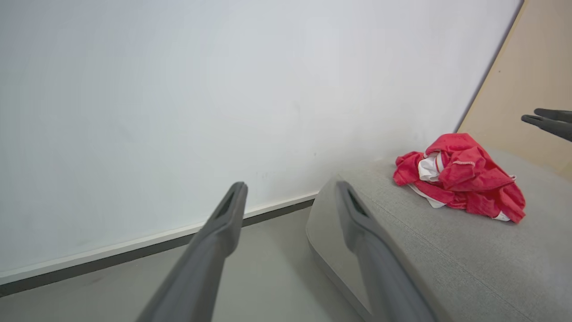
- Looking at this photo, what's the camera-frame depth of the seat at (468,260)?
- 36.3 cm
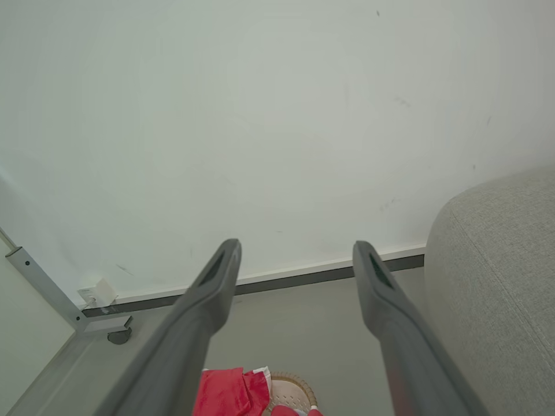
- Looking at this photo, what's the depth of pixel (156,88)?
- 64.1 cm
